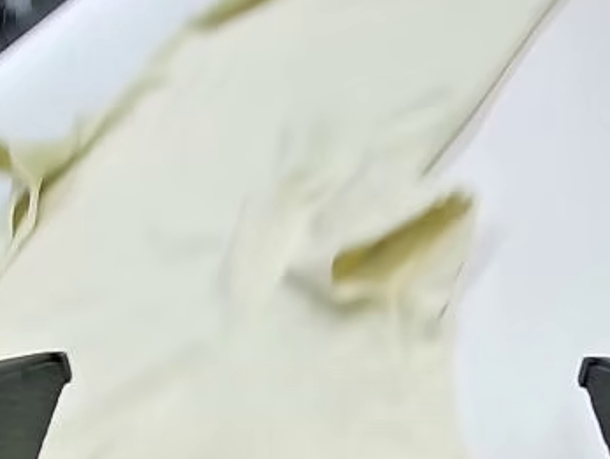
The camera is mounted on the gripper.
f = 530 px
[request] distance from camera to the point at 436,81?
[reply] 8.9 inches.
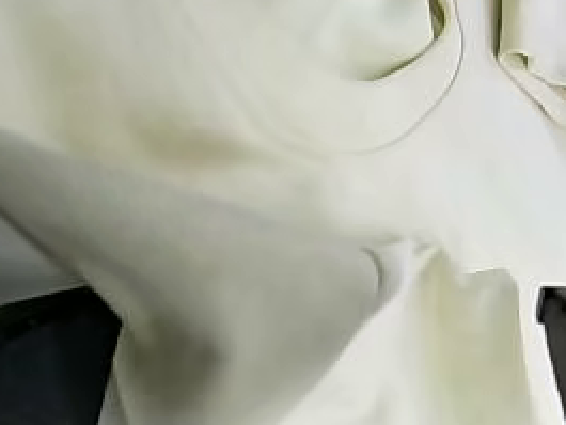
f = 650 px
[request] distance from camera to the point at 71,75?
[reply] 3.6 inches.
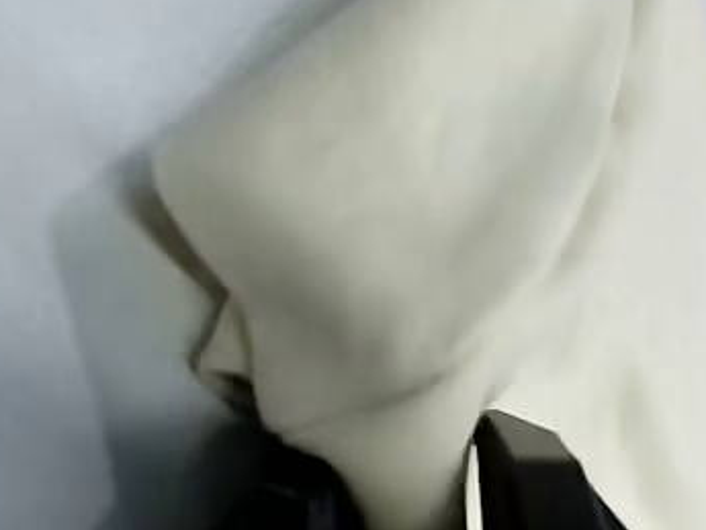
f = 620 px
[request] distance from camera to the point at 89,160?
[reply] 2.9 inches.
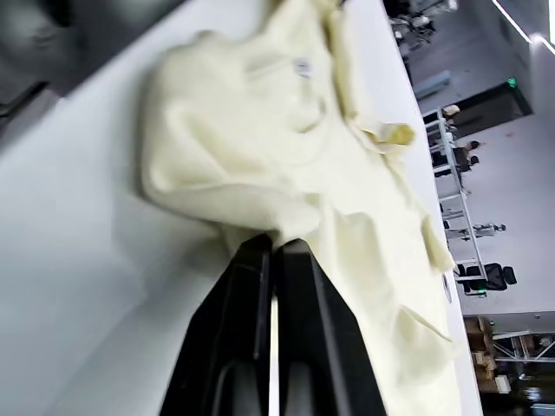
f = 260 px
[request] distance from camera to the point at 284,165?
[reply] 5.3 inches.
